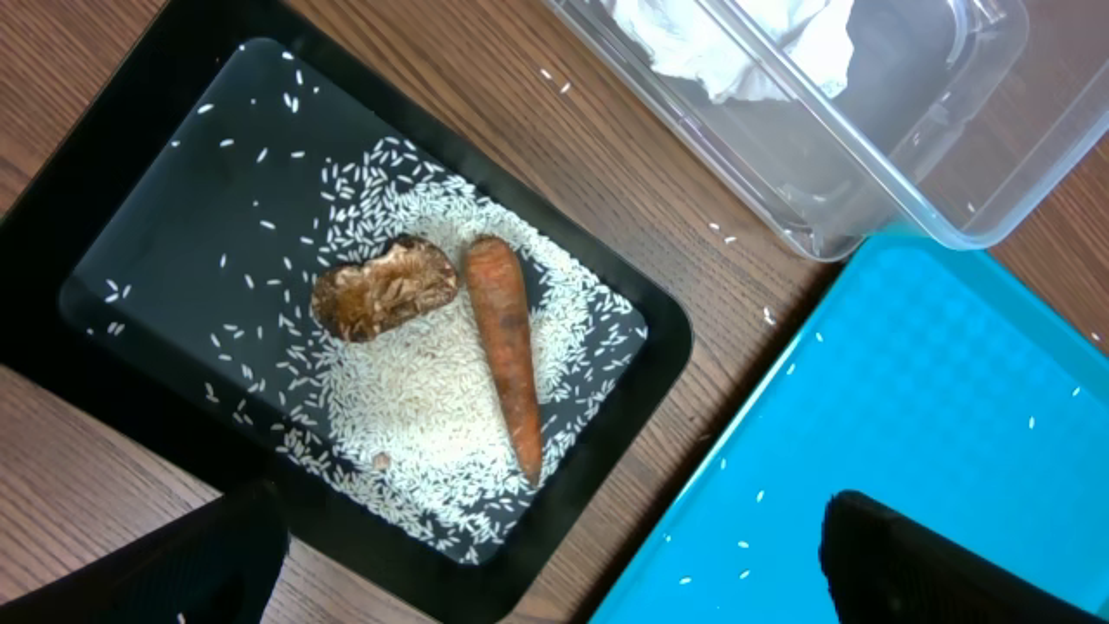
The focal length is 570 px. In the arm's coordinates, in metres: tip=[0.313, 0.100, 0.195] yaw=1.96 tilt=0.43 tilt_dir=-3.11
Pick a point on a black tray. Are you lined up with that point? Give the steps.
Black tray: at (191, 226)
Spot straight below the gripper: (494, 364)
Gap right in the image ≈ -0.142 m
Gap up in the image ≈ 0.064 m
Image right, in the arm's axes = (cos(yaw), sin(yaw)) = (cos(1.96), sin(1.96)) = (-0.379, 0.925)
Image up, in the arm's axes = (-sin(yaw), cos(yaw)) = (-0.925, -0.379)
Move = gap right × image right + gap up × image up = -0.142 × (-0.379, 0.925) + 0.064 × (-0.925, -0.379) = (-0.005, -0.156) m
Goal = tip + move = (0.313, 0.100) + (-0.005, -0.156) = (0.308, -0.056) m
Length of the move = √((-0.005)² + (-0.156)²) = 0.156 m
Lined up (within 0.02 m)? 0.156 ≥ 0.02, so no
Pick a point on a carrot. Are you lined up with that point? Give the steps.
Carrot: at (503, 354)
Spot straight below the gripper: (494, 364)
Gap right in the image ≈ 0.004 m
Gap up in the image ≈ 0.005 m
Image right, in the arm's axes = (cos(yaw), sin(yaw)) = (cos(1.96), sin(1.96)) = (-0.379, 0.925)
Image up, in the arm's axes = (-sin(yaw), cos(yaw)) = (-0.925, -0.379)
Move = gap right × image right + gap up × image up = 0.004 × (-0.379, 0.925) + 0.005 × (-0.925, -0.379) = (-0.006, 0.002) m
Goal = tip + move = (0.313, 0.100) + (-0.006, 0.002) = (0.307, 0.102) m
Length of the move = √((-0.006)² + 0.002²) = 0.006 m
Lined up (within 0.02 m)? 0.006 < 0.02, so yes
